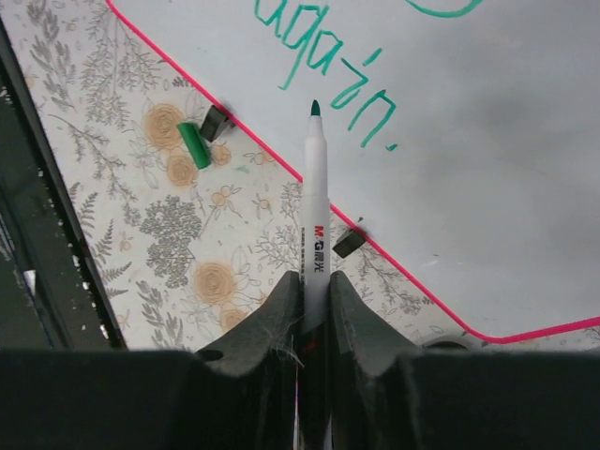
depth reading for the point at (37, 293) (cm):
40.7
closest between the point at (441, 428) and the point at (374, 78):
point at (441, 428)
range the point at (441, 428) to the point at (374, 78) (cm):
21.5
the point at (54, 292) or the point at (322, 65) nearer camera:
point at (322, 65)
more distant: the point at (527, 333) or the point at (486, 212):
point at (527, 333)
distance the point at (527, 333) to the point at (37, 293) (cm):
43.9
